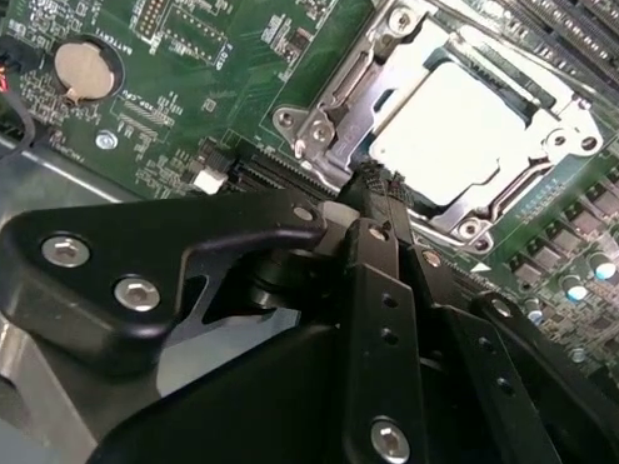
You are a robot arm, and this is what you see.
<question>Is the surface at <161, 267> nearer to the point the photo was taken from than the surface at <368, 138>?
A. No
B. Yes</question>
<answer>B</answer>
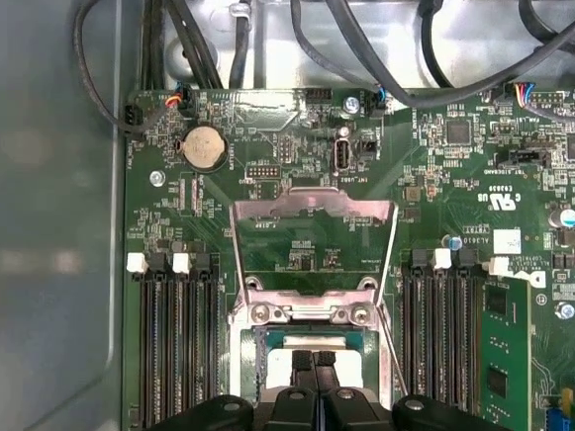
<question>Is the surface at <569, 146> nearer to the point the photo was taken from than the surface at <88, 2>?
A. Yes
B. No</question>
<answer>B</answer>
